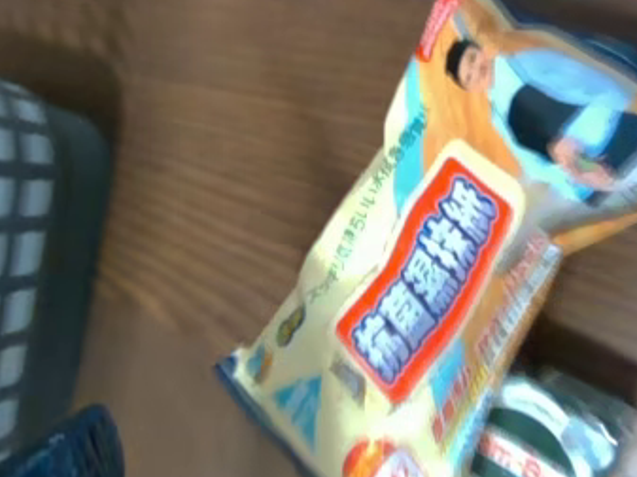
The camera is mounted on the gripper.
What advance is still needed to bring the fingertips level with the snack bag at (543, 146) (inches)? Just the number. 3.9
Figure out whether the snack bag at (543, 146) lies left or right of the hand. right
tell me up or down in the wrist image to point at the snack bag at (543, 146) up
